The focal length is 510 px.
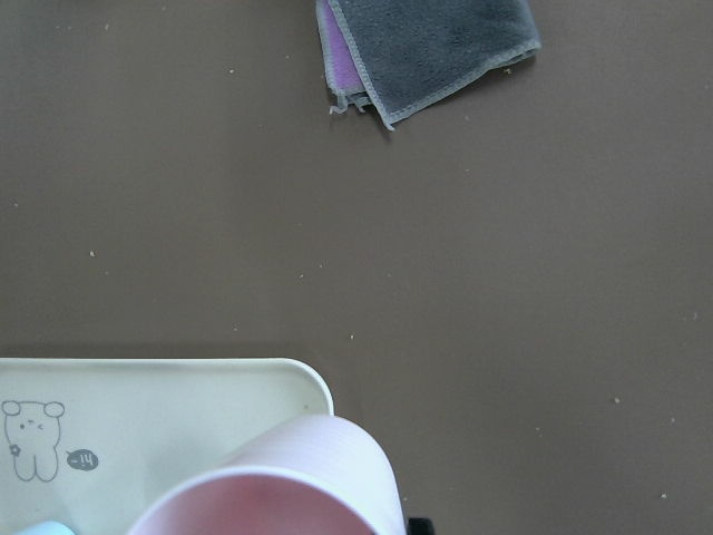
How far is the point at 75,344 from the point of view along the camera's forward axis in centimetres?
39.2

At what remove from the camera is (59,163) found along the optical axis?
0.40 m

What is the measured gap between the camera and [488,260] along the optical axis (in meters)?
0.32

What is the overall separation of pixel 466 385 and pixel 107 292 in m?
0.27

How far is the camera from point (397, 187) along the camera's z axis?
33.4 centimetres

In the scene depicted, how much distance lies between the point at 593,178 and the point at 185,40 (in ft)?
0.96

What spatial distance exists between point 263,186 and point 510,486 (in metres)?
0.25

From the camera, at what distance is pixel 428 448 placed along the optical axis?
330mm

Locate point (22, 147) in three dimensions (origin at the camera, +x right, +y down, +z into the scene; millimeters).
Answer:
(-263, -93, 403)

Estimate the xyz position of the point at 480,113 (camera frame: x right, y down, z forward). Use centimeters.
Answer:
(7.7, -9.5, 32.2)

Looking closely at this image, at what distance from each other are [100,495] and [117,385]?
8.5 cm

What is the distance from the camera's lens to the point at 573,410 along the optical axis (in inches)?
12.20

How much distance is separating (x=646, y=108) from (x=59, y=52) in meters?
0.41

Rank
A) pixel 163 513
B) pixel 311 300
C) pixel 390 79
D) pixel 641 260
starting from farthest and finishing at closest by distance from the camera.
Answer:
pixel 311 300 → pixel 390 79 → pixel 641 260 → pixel 163 513

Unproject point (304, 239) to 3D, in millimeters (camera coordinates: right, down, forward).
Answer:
(-36, -18, 349)

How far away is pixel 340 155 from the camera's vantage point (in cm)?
34.3

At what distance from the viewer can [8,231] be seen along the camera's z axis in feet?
1.33

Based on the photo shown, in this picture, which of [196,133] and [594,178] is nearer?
[594,178]

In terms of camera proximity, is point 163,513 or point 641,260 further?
point 641,260

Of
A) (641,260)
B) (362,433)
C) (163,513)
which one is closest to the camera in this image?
(163,513)

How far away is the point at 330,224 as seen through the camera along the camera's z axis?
0.34 meters

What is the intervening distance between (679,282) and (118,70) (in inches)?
15.89

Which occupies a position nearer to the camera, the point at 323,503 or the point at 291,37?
the point at 323,503
